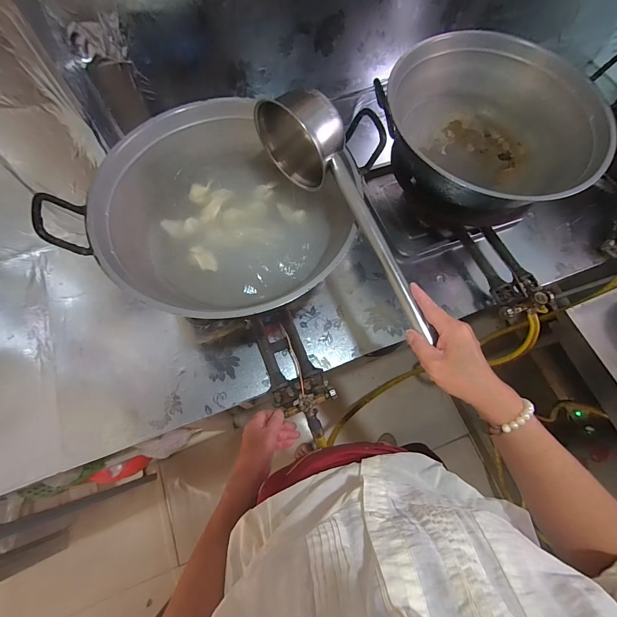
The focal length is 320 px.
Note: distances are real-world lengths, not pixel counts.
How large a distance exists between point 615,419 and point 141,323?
98.9cm

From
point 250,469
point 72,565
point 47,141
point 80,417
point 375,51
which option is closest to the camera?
point 250,469

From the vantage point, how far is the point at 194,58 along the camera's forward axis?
607mm

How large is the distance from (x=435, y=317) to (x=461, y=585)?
243mm

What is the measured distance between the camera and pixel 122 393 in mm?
593

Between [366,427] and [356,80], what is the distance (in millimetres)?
1159

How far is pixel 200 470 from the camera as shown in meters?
1.263

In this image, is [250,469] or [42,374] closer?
[250,469]

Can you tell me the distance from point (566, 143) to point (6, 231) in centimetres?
110.2

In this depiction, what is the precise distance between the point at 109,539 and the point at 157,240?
113.4 cm

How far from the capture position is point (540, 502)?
32.3 centimetres

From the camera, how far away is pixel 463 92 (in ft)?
2.187

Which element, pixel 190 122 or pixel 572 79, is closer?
pixel 190 122

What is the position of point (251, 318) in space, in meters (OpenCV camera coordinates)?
(-0.109, 0.020, 0.615)

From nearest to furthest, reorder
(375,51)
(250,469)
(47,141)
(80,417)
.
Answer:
(250,469) < (47,141) < (80,417) < (375,51)

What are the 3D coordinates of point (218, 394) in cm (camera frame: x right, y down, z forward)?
(-16.7, 16.1, 59.5)

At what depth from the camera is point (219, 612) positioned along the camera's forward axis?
0.700 feet

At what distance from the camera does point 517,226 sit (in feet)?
2.653

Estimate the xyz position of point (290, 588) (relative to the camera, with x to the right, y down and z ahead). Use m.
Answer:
(-0.012, 0.182, 0.207)

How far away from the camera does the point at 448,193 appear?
21.94 inches

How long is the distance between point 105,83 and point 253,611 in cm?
90.9

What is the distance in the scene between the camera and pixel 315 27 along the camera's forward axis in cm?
63.3
